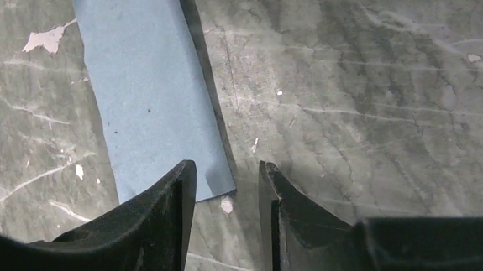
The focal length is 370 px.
> Report the depth value at the soft blue cloth at 161,131. (Unit: mm) Leave out the unit.
178
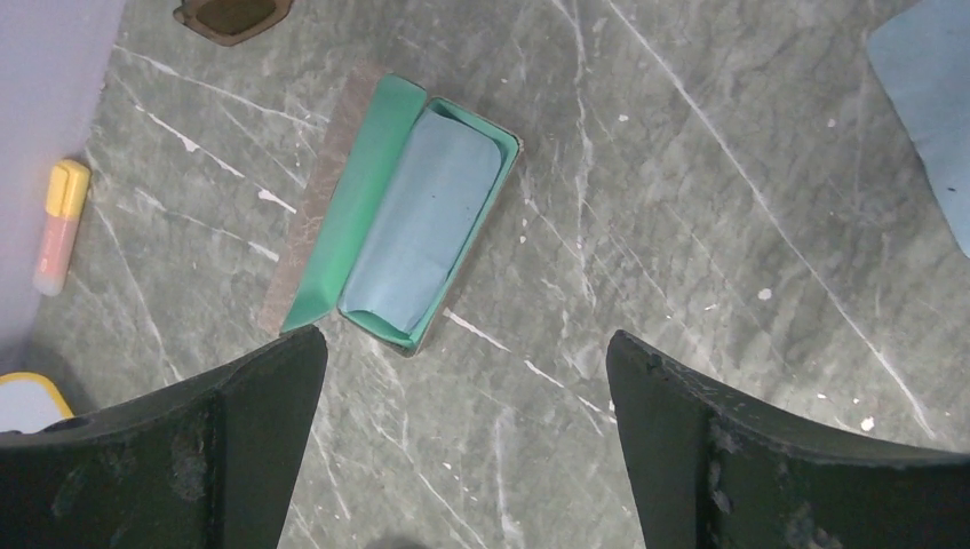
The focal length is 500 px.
> Report the depth value at the soft blue cloth at 450,165. (Unit: mm) Leave out the unit.
312
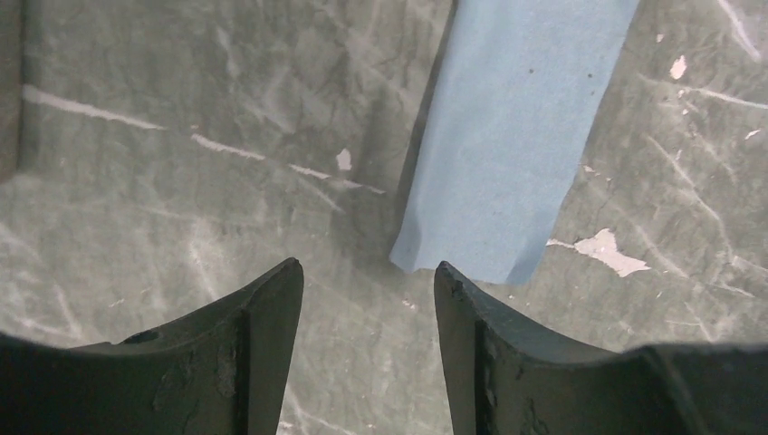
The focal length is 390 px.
> Report the depth value at the soft blue cloth at 532,53. (Unit: mm) Leave out the unit.
155
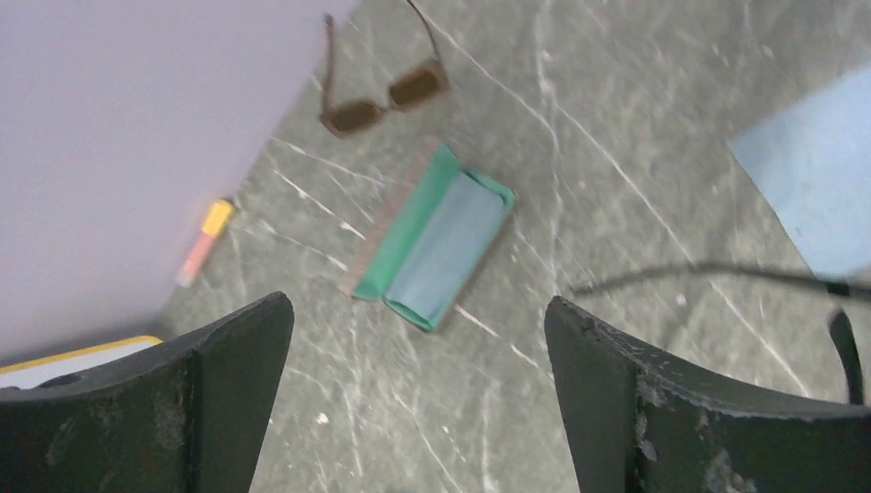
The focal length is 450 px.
> Report the depth value at the soft blue cloth at 802,154. (Unit: mm) Leave out the unit.
356
